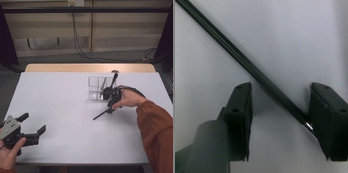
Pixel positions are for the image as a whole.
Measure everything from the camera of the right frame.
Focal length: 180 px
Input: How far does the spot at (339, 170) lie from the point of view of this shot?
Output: About 11.5 centimetres
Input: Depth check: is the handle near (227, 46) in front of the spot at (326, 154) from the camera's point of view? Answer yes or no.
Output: No
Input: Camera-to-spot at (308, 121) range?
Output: About 10.9 centimetres
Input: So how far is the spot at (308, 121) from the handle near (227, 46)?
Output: About 6.6 centimetres
